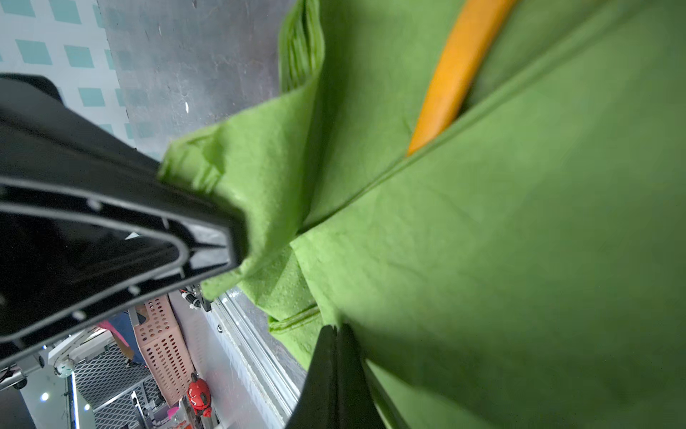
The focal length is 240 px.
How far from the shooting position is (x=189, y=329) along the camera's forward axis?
1.754ft

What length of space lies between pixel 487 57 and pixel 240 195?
6.1cm

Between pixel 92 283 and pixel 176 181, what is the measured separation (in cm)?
4.1

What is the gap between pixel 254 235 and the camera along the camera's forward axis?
6.9 cm

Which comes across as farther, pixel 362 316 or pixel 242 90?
pixel 242 90

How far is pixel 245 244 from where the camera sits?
0.070 metres

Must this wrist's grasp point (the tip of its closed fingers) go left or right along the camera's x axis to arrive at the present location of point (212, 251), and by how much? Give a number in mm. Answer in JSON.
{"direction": "left", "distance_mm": 33}

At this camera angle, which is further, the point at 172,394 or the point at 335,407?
the point at 172,394

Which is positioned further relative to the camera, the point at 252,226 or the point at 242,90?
the point at 242,90

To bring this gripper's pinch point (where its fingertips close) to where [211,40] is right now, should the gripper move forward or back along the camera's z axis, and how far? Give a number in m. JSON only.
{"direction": "forward", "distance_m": 0.037}

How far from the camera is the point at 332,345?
0.080 meters

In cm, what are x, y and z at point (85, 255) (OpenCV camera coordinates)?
(-8.7, 1.6, 8.3)

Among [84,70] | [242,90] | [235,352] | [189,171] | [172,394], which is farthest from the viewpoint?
[172,394]

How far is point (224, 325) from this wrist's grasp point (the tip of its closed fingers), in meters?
0.229

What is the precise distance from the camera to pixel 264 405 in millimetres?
240

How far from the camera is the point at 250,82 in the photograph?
0.114 metres

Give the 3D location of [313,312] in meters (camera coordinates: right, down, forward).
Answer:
(-0.011, 0.045, 0.108)

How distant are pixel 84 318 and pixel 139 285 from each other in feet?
0.056

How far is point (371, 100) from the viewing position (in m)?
0.062

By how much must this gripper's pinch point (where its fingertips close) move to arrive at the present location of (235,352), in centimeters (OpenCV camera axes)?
(-11.1, 10.2, 17.2)

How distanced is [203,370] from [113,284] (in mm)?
617

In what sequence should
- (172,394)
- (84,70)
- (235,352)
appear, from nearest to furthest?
(235,352), (84,70), (172,394)

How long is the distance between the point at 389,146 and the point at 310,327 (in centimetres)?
8.6

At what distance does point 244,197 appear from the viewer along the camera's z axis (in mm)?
63

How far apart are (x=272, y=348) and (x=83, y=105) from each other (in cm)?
55.4

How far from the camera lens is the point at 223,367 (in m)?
0.351

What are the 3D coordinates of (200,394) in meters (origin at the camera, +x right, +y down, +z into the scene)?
(-0.299, 0.388, 0.526)
